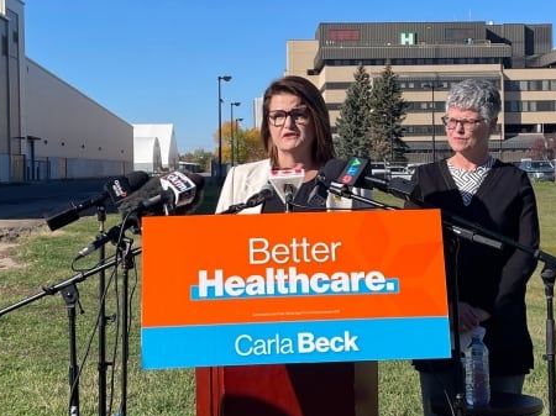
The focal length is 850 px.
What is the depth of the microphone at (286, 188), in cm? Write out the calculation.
Edges: (286, 168), (286, 210)
Real size parallel to the image plane ≈ 15.6 cm
Apparent size = 210 − 168 = 42 px
Depth = focal length × real size / apparent size = 850 × 15.6 / 42 = 315.7 cm
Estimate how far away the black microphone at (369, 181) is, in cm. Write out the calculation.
Edges: (331, 183), (411, 193)
Real size parallel to the image plane ≈ 27.0 cm
Apparent size = √((411 − 331)² + (193 − 183)²) = 81 px
Depth = focal length × real size / apparent size = 850 × 27.0 / 81 = 283.3 cm
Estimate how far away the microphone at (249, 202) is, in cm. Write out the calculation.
Edges: (219, 214), (272, 187)
Real size parallel to the image plane ≈ 20.7 cm
Apparent size = √((272 − 219)² + (214 − 187)²) = 59 px
Depth = focal length × real size / apparent size = 850 × 20.7 / 59 = 298.2 cm
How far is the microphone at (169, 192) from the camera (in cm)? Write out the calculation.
Edges: (121, 201), (201, 198)
Real size parallel to the image plane ≈ 28.7 cm
Apparent size = √((201 − 121)² + (201 − 198)²) = 80 px
Depth = focal length × real size / apparent size = 850 × 28.7 / 80 = 304.9 cm
